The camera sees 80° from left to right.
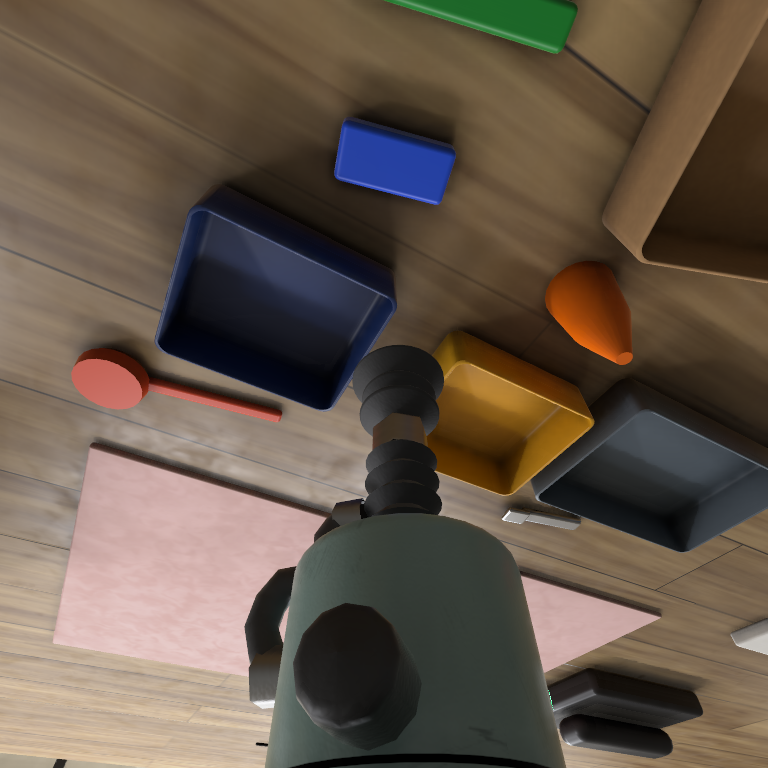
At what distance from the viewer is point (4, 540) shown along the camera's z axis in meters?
0.573

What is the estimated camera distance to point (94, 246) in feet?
1.073

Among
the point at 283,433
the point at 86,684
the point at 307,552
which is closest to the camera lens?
the point at 307,552

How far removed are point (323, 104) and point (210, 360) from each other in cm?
19.2

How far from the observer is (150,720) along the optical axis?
1069 millimetres

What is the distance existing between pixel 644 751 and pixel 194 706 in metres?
0.930

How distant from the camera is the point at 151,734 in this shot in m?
1.146

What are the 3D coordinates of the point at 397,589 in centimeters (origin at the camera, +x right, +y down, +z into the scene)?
(0.2, 2.8, 6.1)

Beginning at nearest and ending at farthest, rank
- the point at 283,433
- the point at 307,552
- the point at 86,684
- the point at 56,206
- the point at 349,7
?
the point at 307,552
the point at 349,7
the point at 56,206
the point at 283,433
the point at 86,684

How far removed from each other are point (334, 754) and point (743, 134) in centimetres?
37.5

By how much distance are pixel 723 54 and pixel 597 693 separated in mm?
962

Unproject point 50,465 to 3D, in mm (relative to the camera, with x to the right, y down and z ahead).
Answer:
(-351, 86, 481)

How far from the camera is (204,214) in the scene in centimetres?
30.3

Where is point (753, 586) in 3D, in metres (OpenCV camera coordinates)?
(0.530, 0.291, 0.656)

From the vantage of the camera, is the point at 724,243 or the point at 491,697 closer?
the point at 491,697

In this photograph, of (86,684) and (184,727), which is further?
(184,727)

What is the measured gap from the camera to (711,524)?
49.7 cm

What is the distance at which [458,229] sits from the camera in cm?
32.0

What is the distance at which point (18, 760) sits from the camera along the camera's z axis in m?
3.905

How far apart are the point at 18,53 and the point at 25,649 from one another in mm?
943

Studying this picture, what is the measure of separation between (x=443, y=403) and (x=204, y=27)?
313 mm

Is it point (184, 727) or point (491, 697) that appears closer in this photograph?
point (491, 697)

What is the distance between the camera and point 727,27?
0.218 m
